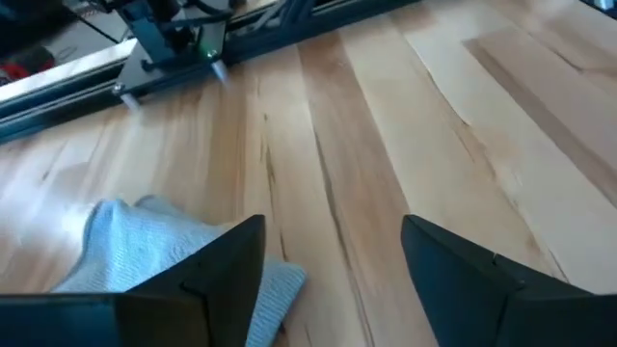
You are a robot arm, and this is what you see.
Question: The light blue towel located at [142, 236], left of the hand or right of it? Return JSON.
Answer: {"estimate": "left"}

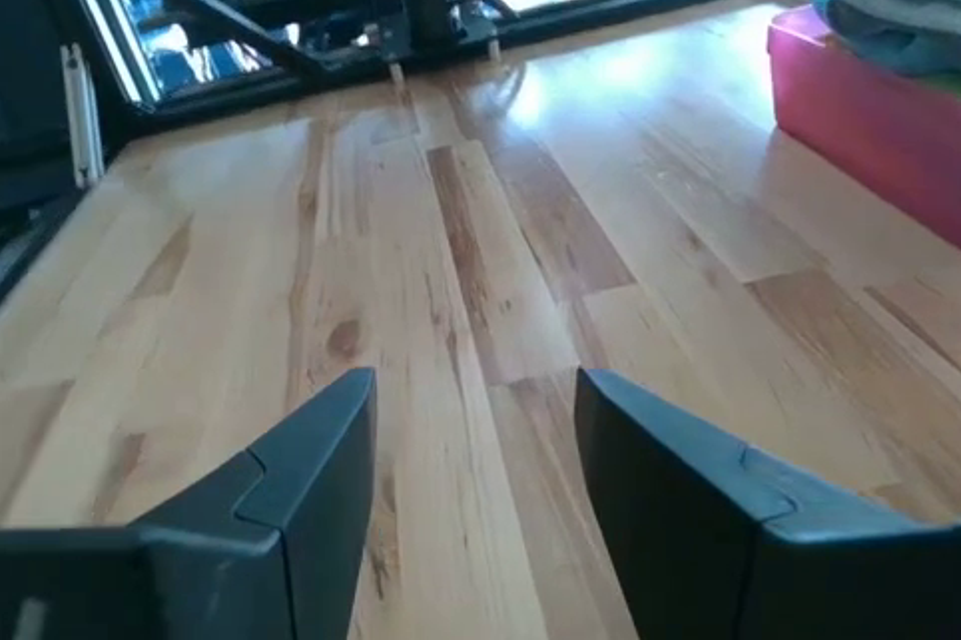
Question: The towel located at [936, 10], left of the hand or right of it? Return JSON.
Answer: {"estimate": "right"}

